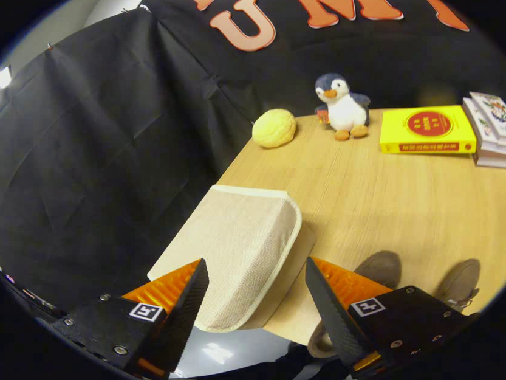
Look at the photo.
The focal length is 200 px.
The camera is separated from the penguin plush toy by 51.5 centimeters.
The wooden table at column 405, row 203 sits 32.2 centimeters from the camera.
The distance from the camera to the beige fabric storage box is 25.4 centimeters.
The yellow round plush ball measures 15.3 centimeters across.
